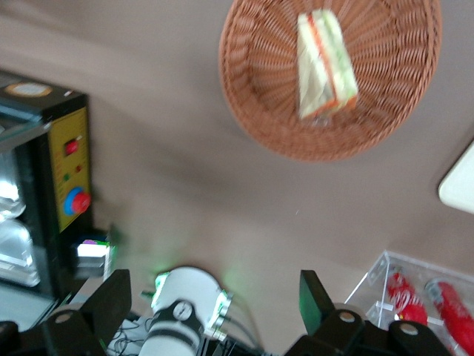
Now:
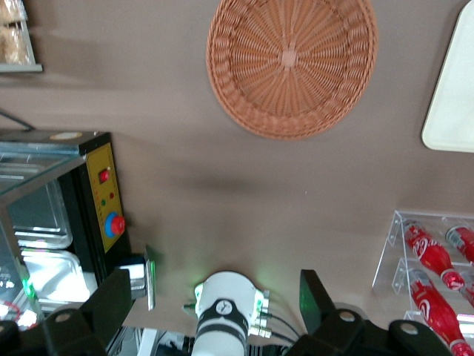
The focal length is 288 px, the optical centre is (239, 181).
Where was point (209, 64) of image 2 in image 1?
[222, 49]
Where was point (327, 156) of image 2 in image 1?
[331, 182]
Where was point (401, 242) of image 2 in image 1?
[382, 285]
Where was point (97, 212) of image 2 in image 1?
[56, 189]
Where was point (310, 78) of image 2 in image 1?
hidden
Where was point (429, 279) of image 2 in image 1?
hidden
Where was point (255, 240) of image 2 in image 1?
[231, 245]
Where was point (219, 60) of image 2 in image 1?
[236, 44]
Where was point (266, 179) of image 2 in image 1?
[258, 189]
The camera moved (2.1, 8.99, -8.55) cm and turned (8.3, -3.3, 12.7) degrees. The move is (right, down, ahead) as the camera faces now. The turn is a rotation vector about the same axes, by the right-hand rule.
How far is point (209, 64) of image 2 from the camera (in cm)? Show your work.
Same point in image 1: (222, 49)
Lens distortion: small
With the camera's turn undone = (222, 49) rotated by (-8.3, 3.3, -12.7) degrees = (216, 101)
Parallax in y = 101 - 64 = 37 px
Pixels from centre = 101 - 181 = -80 px
Depth = (focal length * move down - pixels from centre * move ahead) / parallax = (288 * 8.99 - (-80) * (-8.55)) / 37 = (2589.12 - 684) / 37 = 1905.12 / 37 = 51.5 cm
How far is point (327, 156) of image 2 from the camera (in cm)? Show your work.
Same point in image 1: (331, 182)
Lens distortion: small
With the camera's turn undone = (331, 182) rotated by (-8.3, 3.3, -12.7) degrees = (353, 201)
Parallax in y = 201 - 156 = 45 px
Pixels from centre = 201 - 181 = 20 px
Depth = (focal length * move down - pixels from centre * move ahead) / parallax = (288 * 8.99 - 20 * (-8.55)) / 45 = (2589.12 - (-171)) / 45 = 2760.12 / 45 = 61.3 cm
